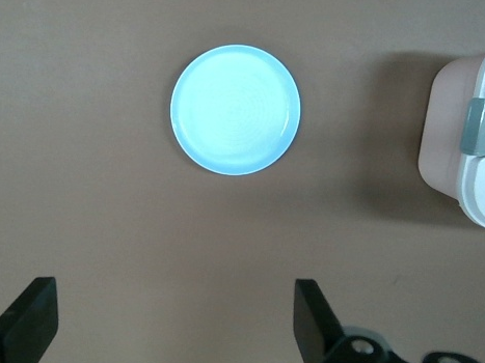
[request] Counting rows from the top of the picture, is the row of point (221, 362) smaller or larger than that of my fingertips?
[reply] The row number is larger for point (221, 362).
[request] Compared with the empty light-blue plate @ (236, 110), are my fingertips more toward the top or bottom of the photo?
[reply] The fingertips are nearer the bottom of the photo than the empty light-blue plate @ (236, 110).
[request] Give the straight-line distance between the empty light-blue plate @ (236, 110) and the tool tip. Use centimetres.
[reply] The distance separating the empty light-blue plate @ (236, 110) from the fingertips is 44.6 centimetres.
